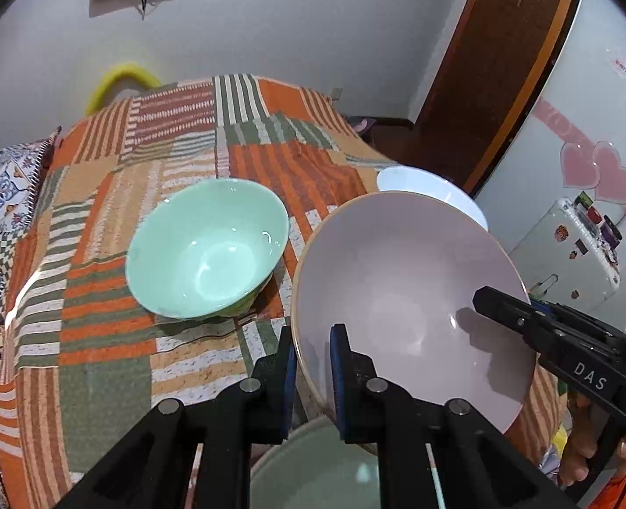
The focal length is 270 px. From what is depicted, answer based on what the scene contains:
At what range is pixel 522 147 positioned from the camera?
0.907 meters

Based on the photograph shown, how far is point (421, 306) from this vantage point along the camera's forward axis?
0.586ft

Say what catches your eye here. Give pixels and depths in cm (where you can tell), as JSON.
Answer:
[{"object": "mint green bowl", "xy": [206, 253], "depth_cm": 25.0}, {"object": "large pink bowl", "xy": [403, 297], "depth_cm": 17.9}, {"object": "white appliance", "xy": [570, 253]}]

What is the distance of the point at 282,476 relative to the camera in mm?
124

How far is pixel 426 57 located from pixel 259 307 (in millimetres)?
2334

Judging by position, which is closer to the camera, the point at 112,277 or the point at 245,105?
the point at 112,277

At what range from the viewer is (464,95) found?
1.514m

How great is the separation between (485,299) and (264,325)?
0.531 feet

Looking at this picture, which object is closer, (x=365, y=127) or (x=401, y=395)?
(x=401, y=395)

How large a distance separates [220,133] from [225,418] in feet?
1.569

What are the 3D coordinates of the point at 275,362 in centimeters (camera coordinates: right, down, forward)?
(-1.4, 3.9, 9.2)

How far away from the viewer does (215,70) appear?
3.553ft

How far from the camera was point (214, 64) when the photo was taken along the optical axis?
104.5 cm

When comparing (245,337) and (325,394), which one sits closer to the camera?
(325,394)

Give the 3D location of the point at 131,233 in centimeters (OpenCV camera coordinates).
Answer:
(-20.5, -2.6, 25.4)

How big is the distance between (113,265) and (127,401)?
0.142 m

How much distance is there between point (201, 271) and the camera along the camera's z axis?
0.789ft

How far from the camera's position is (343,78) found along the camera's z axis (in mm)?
1508
